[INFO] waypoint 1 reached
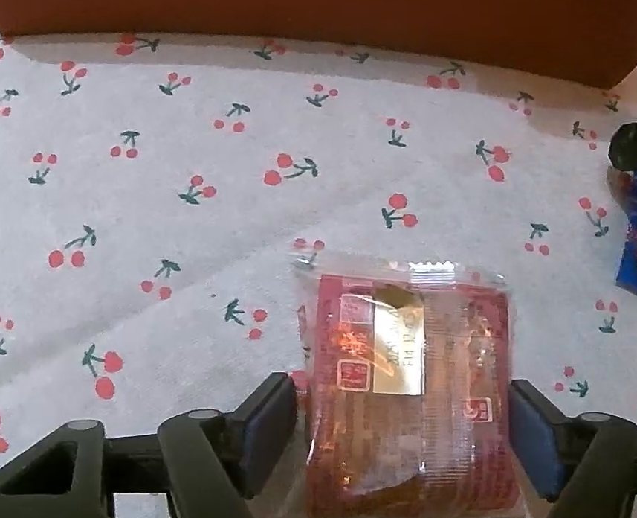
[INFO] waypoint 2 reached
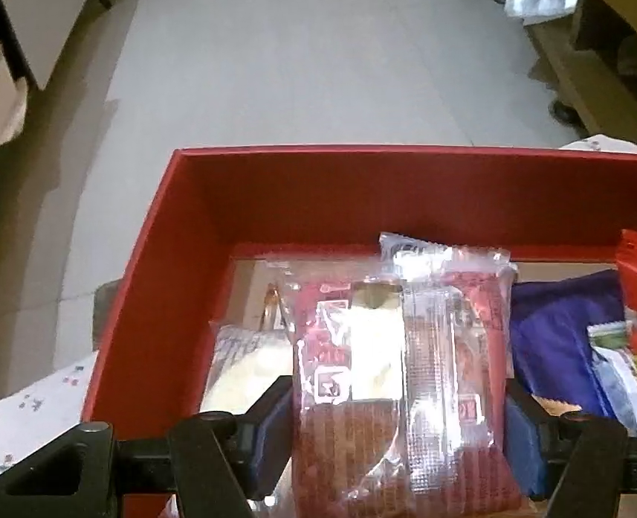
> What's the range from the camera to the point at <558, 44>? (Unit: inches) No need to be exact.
Roughly 26 inches
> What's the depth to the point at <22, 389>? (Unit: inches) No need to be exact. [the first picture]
Roughly 6 inches
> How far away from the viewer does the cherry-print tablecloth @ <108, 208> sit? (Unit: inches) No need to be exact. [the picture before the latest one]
Roughly 7 inches
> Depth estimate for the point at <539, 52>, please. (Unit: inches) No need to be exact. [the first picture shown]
Roughly 8 inches
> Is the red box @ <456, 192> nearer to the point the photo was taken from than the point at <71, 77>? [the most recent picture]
Yep
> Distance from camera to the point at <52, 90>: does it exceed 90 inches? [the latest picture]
Nope
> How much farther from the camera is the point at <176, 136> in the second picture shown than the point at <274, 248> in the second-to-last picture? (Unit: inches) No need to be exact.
26 inches
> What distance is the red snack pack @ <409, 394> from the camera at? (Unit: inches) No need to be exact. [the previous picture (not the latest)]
Roughly 5 inches
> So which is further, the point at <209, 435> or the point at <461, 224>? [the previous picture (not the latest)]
The point at <461, 224>
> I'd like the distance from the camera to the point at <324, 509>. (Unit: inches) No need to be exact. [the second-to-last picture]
Roughly 5 inches
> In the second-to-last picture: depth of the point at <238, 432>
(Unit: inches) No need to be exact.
Roughly 4 inches
